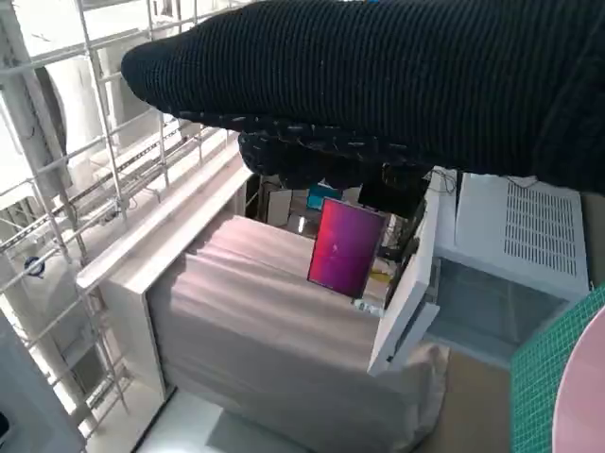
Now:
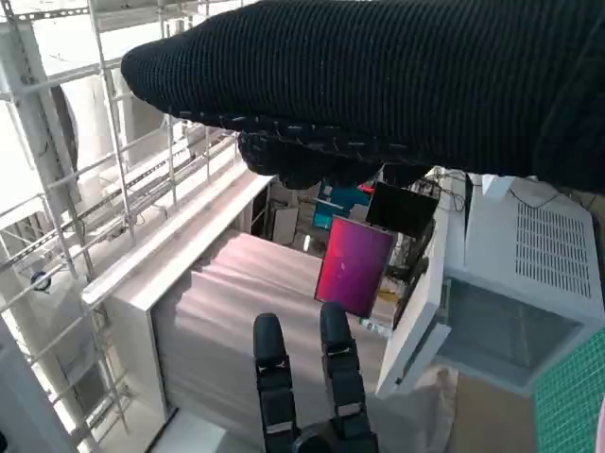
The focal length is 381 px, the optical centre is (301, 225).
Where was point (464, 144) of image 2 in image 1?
on the gripper
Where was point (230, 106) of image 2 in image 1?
on the gripper
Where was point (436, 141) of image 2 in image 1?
on the gripper
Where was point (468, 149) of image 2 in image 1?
on the gripper
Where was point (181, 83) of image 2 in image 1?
on the gripper
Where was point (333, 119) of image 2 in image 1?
on the gripper
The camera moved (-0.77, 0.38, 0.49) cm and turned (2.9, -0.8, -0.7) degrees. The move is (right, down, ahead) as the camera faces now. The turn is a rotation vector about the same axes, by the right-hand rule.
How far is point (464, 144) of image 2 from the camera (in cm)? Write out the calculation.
Match in image 1: it moves with the camera, so can't triangulate
Estimated depth ~ 6.7 cm
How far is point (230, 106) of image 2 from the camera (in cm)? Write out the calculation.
Match in image 1: it moves with the camera, so can't triangulate
Estimated depth ~ 8.2 cm
